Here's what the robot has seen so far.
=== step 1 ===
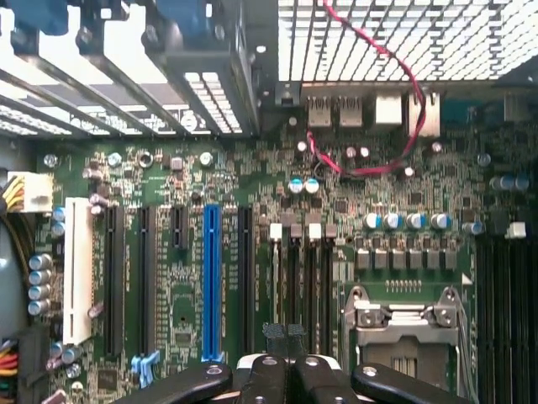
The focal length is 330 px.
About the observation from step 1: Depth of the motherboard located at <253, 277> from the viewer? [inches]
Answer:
About 7.9in
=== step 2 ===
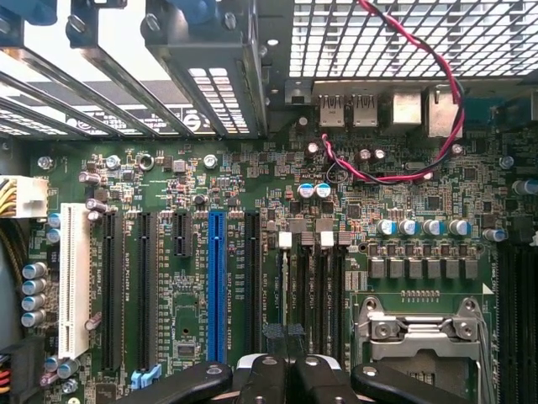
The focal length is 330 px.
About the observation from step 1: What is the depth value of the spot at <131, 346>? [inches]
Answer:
About 8.1in
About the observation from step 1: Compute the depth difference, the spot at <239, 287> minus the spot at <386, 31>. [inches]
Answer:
About 3.1in
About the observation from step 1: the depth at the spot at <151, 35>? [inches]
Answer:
About 3.8in
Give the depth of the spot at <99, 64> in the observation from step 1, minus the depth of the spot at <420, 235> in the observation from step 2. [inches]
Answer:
-3.3in
